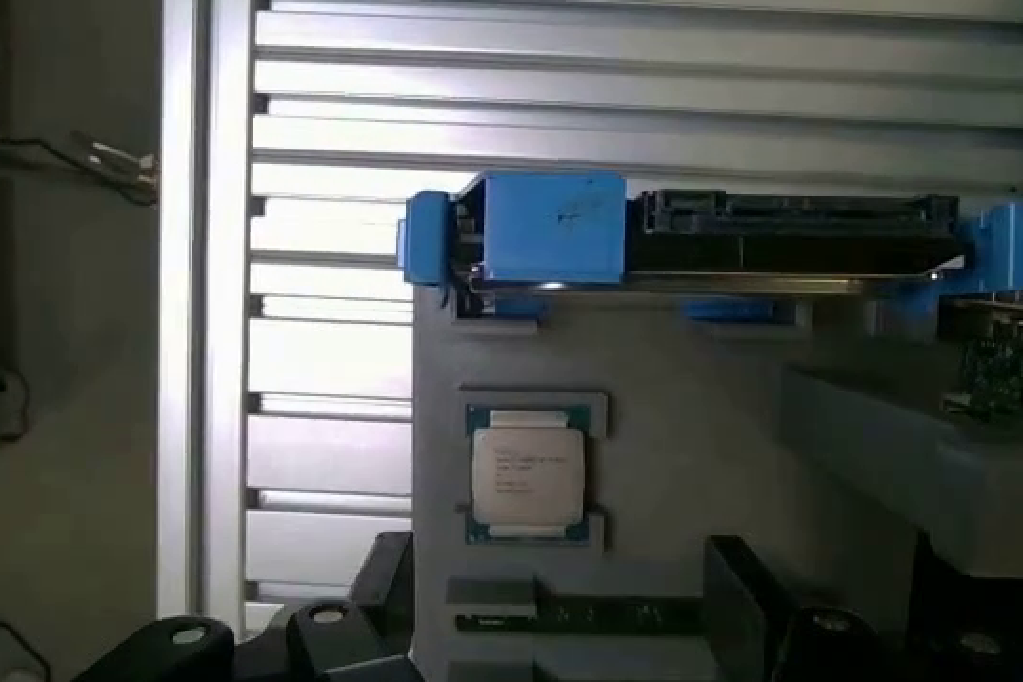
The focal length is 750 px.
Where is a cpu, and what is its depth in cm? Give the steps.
Position in the image: (528, 469)
Endpoints: (528, 410), (528, 536)
Size in the image = 536 − 410 = 126 px
Real size ≈ 4.8 cm
Distance = focal length × real size ÷ size in the image = 750 × 4.8 ÷ 126 = 28.6 cm
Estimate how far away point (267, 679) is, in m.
0.096
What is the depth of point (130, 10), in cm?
107.5
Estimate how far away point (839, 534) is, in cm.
29.2
